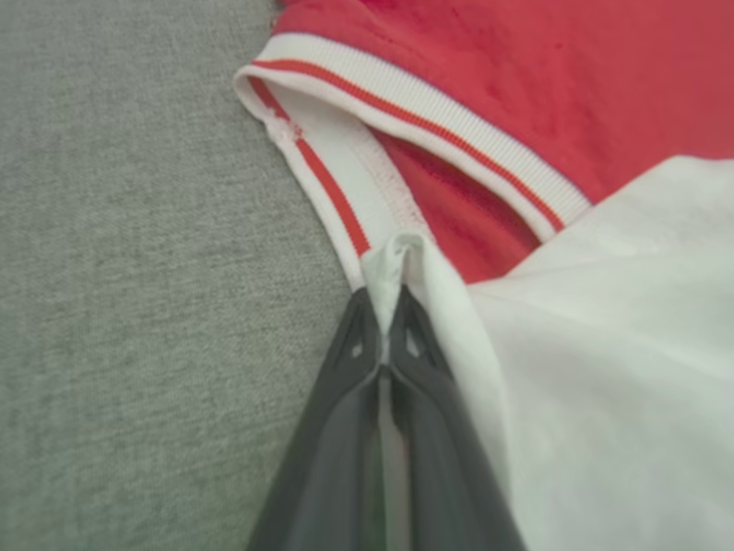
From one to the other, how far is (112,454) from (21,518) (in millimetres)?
18

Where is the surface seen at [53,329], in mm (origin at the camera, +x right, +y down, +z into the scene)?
(-64, 11, 91)

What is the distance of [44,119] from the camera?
115mm

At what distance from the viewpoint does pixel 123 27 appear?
134 mm

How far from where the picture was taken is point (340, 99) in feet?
0.352

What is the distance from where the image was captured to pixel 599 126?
0.118 meters

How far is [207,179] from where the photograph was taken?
0.109 meters

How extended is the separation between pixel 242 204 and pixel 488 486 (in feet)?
0.258

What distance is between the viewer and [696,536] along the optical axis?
0.077 m

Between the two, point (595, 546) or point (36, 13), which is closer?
point (595, 546)

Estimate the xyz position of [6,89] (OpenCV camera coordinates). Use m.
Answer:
(-0.100, -0.052, 0.120)

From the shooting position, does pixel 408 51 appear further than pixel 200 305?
Yes

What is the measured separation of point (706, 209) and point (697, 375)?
43 millimetres

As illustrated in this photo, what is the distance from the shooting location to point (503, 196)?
103mm

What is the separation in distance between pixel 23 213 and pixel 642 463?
141 mm

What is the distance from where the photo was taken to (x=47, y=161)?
0.109m

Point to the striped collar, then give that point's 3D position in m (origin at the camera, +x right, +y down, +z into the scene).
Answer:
(422,119), at (0.013, -0.038, 0.107)

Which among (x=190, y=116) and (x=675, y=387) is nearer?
(x=675, y=387)
